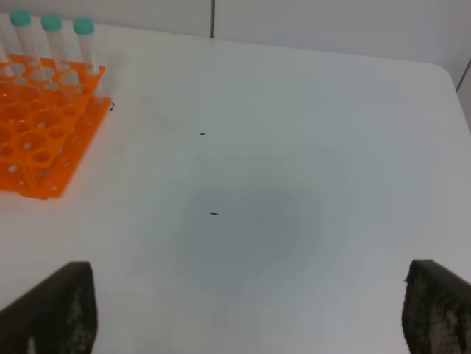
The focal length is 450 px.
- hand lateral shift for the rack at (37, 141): Left: 20 cm
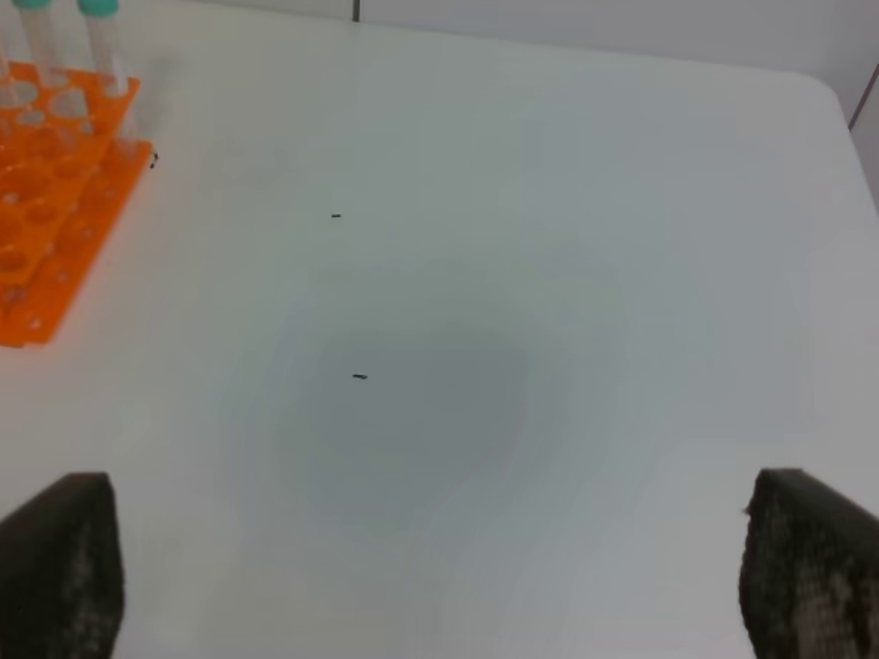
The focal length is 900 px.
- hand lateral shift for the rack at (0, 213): Left: 20 cm
